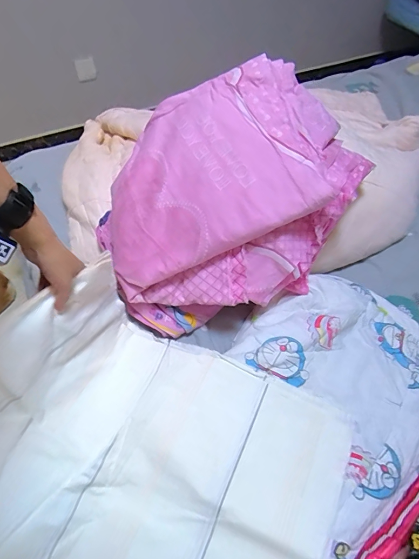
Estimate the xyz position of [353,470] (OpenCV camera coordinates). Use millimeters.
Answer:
(218, 287, 568)

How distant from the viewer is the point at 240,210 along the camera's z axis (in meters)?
0.633

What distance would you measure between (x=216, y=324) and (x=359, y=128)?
0.659 m

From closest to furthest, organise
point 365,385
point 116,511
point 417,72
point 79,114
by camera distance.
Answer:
1. point 116,511
2. point 365,385
3. point 417,72
4. point 79,114

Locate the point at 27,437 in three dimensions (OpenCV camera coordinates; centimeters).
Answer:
(-27.8, 24.0, 57.3)

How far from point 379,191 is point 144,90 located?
1844 millimetres

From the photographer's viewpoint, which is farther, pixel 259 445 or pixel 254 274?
pixel 254 274

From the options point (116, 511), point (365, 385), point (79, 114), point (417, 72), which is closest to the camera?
point (116, 511)

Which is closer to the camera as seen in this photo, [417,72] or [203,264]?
[203,264]

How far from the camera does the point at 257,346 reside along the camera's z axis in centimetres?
66.4

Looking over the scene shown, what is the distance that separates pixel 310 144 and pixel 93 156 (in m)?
0.601

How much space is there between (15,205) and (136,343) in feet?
1.163

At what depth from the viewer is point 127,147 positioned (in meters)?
1.102

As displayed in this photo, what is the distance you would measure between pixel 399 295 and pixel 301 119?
0.414 m

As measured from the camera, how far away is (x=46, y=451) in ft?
1.878

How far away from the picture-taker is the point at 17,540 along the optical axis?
507mm

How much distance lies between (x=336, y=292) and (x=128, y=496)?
0.505 m

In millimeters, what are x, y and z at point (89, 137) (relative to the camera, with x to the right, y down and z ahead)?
(-343, -405, 1075)

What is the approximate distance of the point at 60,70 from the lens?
2.230 m

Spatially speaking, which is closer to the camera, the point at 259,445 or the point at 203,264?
the point at 259,445

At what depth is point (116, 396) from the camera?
2.116ft

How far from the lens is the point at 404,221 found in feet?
2.635

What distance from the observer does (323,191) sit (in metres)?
0.612
